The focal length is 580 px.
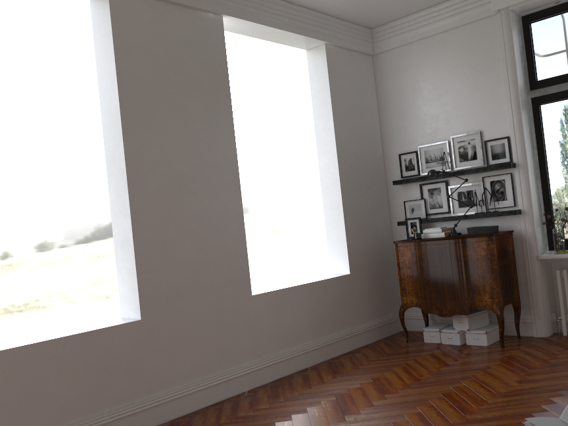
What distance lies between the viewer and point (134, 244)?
4.79 meters

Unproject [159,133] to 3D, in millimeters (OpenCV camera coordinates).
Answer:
(-1087, -691, 5089)

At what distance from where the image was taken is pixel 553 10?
6442 millimetres

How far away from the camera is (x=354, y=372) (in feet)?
19.0

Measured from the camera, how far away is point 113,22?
191 inches

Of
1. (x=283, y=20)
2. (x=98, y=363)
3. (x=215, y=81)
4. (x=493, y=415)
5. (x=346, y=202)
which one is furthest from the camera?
(x=346, y=202)

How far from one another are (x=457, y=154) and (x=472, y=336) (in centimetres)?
214

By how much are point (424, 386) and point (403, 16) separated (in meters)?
4.60

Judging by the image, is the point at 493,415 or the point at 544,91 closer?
the point at 493,415

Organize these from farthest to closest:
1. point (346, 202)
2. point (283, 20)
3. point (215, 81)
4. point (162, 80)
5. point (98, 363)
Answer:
point (346, 202)
point (283, 20)
point (215, 81)
point (162, 80)
point (98, 363)

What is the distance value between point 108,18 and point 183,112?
3.26 feet

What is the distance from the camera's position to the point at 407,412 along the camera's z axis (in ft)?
14.6

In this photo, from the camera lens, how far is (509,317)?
21.9 ft

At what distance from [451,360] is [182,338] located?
2.71m

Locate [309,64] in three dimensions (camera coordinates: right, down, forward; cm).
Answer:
(32, -182, 717)

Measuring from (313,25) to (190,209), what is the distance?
2892 millimetres

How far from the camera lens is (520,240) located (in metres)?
6.56

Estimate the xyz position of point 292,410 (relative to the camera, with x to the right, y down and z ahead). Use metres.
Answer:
(0.07, 1.63, 4.79)

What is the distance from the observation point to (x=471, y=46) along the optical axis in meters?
6.83

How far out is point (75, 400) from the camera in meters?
4.30

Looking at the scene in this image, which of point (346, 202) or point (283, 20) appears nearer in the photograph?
point (283, 20)

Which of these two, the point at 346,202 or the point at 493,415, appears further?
the point at 346,202

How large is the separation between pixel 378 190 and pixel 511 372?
3001 mm
